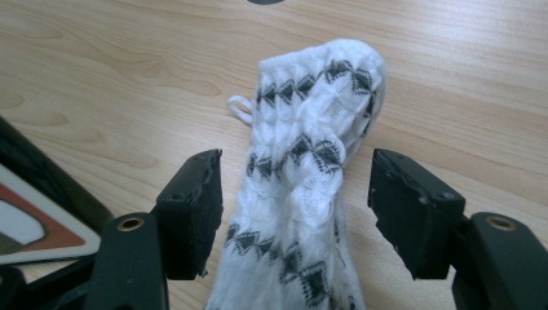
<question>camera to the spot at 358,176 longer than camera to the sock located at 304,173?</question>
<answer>yes</answer>
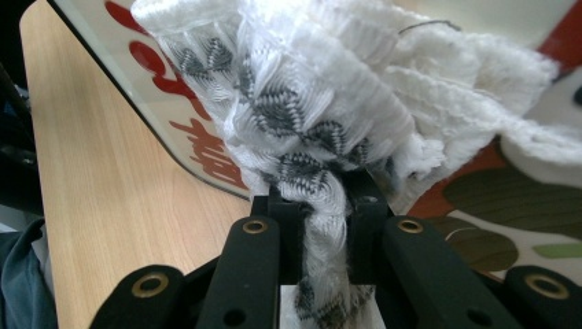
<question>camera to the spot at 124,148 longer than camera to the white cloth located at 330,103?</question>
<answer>yes</answer>
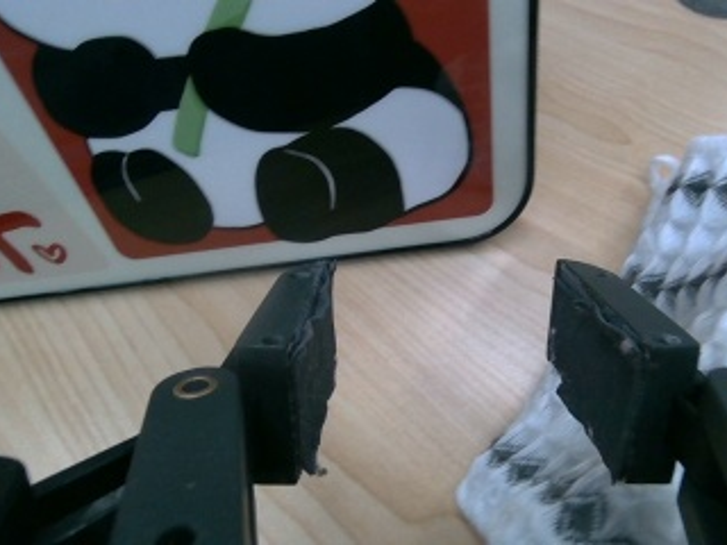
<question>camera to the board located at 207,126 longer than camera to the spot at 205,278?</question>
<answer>no</answer>
